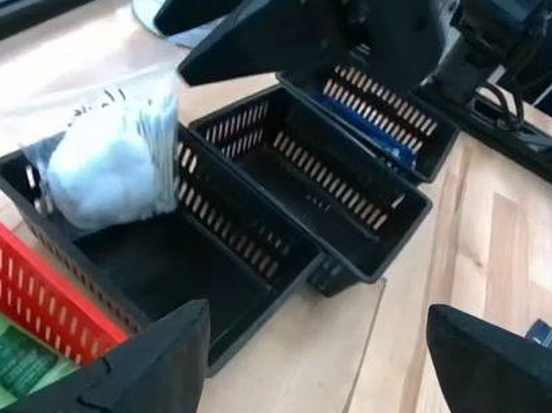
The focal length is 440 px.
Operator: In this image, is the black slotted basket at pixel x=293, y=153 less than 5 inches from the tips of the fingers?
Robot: no
